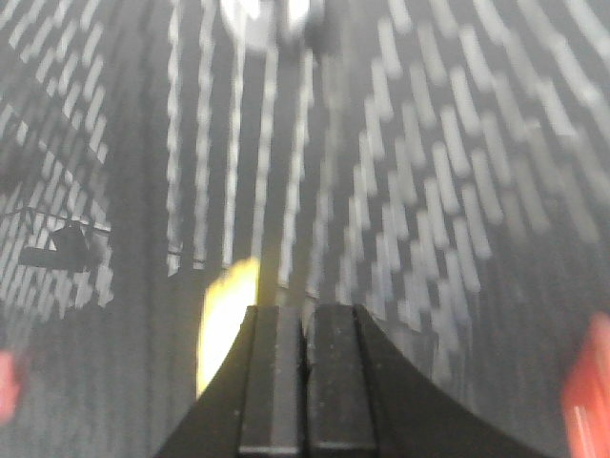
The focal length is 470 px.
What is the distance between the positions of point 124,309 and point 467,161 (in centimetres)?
22.4

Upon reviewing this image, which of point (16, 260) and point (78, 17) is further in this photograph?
point (16, 260)

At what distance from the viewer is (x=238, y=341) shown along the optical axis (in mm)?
98

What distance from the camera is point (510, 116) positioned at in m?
0.187

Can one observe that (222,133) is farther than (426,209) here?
Yes

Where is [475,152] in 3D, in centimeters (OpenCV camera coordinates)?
(7.0, -2.6, 19.5)

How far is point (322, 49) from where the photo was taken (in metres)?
0.210

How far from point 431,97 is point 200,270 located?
15.5 centimetres

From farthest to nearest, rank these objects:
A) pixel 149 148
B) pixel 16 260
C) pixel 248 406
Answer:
pixel 16 260
pixel 149 148
pixel 248 406

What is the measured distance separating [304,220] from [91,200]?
0.137 meters

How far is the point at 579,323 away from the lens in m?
0.200

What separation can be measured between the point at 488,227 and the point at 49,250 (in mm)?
268

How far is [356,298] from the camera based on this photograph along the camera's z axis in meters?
0.235

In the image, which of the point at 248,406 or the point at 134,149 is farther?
the point at 134,149

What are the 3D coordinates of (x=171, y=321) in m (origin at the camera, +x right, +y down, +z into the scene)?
(-0.081, 0.065, 0.288)

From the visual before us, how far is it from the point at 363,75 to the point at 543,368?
0.152 meters

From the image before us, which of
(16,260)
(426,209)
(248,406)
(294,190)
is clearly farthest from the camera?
(16,260)

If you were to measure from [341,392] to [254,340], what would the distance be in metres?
0.022

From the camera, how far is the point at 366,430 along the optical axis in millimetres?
75

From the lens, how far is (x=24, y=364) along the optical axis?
35.5 centimetres

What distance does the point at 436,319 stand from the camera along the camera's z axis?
8.72 inches

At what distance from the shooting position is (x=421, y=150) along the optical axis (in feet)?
0.666

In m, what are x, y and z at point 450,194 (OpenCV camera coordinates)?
(0.063, -0.009, 0.203)
